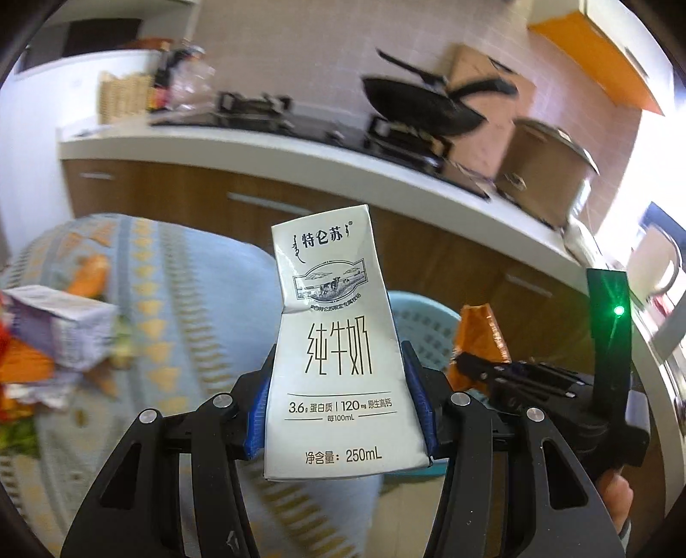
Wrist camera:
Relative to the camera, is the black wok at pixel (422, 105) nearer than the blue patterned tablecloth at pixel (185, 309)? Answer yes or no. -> No.
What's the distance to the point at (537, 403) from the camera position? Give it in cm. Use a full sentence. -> From the lens, the point at (537, 403) is about 10 cm away.
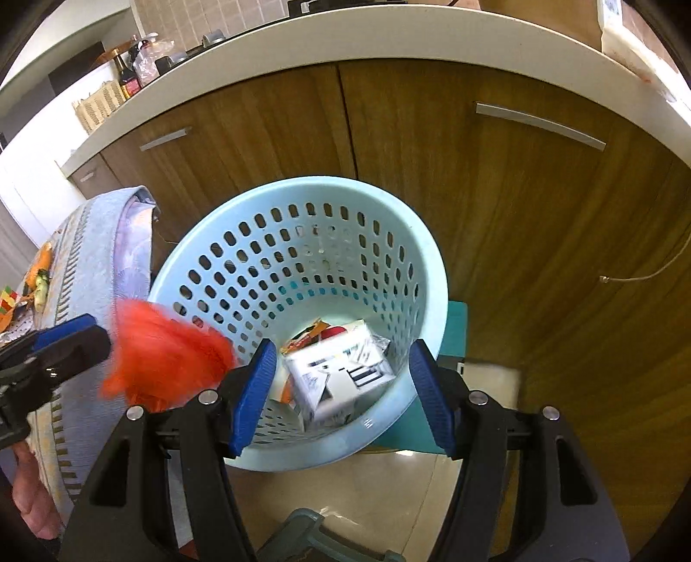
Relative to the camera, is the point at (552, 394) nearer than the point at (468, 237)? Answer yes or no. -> No.
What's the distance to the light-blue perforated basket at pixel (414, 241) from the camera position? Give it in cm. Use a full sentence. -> From the lens, the light-blue perforated basket at pixel (414, 241) is about 20 cm away.
